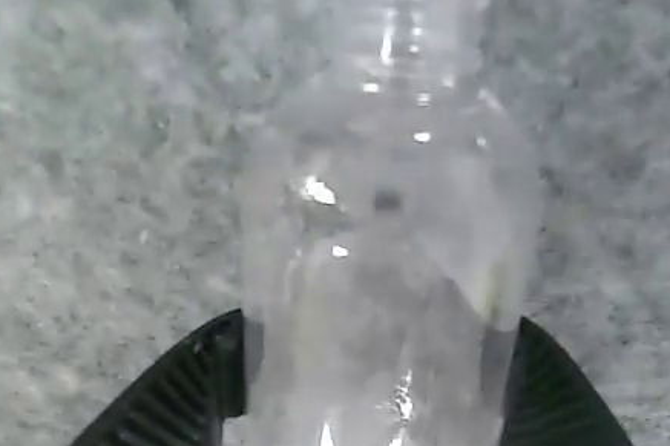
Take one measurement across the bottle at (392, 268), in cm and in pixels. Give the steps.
Real span ≈ 5.1 cm
Opposite edges: (244, 268), (531, 268)
Span in pixels = 531 - 244 = 287 px
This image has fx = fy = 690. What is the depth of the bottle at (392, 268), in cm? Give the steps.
Depth = focal length × real span / span in pixels = 690 × 5.1 / 287 = 12.3 cm
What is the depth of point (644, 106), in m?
0.112
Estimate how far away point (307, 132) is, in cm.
11.3
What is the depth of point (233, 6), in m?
0.109
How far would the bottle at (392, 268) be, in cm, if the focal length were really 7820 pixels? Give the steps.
Depth = focal length × real span / span in pixels = 7820 × 5.1 / 287 = 139.0 cm
